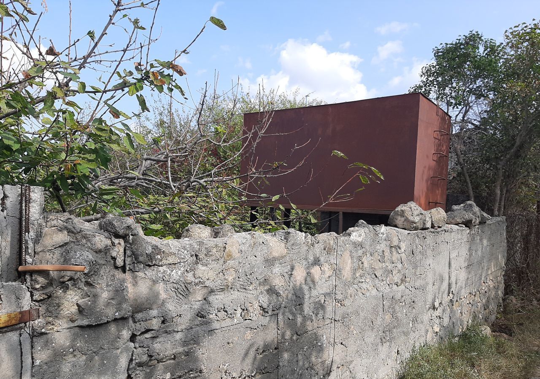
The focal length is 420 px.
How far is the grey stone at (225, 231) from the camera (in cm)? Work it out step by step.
Edges: (213, 234), (234, 229)
Actual size ≈ 13.4 cm
Apparent size = sqrt((234 - 213)^2 + (234 - 229)^2) = 22 px
Depth = focal length * actual size / apparent size = 420 * 13.4 / 22 = 255.8 cm
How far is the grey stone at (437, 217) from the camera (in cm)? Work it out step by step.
Edges: (436, 207), (440, 227)
Actual size ≈ 23.1 cm
Apparent size = sqrt((440 - 436)^2 + (227 - 207)^2) = 20 px
Depth = focal length * actual size / apparent size = 420 * 23.1 / 20 = 485.1 cm
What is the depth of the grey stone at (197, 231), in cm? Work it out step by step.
Edges: (182, 231), (213, 231)
Actual size ≈ 18.1 cm
Apparent size = 213 - 182 = 31 px
Depth = focal length * actual size / apparent size = 420 * 18.1 / 31 = 245.2 cm
